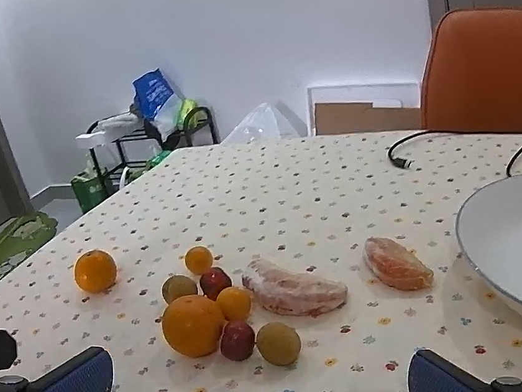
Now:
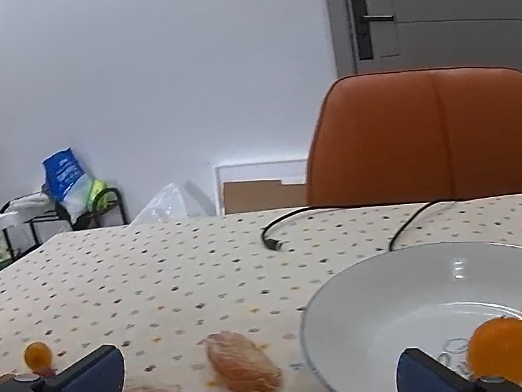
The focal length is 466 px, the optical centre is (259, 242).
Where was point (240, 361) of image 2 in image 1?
[402, 261]
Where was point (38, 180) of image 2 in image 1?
[126, 100]
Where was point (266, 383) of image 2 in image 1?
[424, 281]
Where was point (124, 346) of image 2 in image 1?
[280, 250]
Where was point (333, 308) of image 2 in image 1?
[476, 220]
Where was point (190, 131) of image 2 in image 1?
[282, 53]
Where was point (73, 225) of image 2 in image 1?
[162, 143]
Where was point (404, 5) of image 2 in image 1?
out of view
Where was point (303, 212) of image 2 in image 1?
[423, 135]
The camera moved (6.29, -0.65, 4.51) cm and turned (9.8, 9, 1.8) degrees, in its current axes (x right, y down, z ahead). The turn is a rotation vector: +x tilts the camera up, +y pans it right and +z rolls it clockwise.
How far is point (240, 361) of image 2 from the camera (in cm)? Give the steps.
Match in image 1: (402, 261)
Lens distortion: too large to triangulate
Depth ~ 28.0 cm
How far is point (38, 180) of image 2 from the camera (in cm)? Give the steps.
Match in image 1: (126, 100)
Lens distortion: too large to triangulate
Depth ~ 212.2 cm
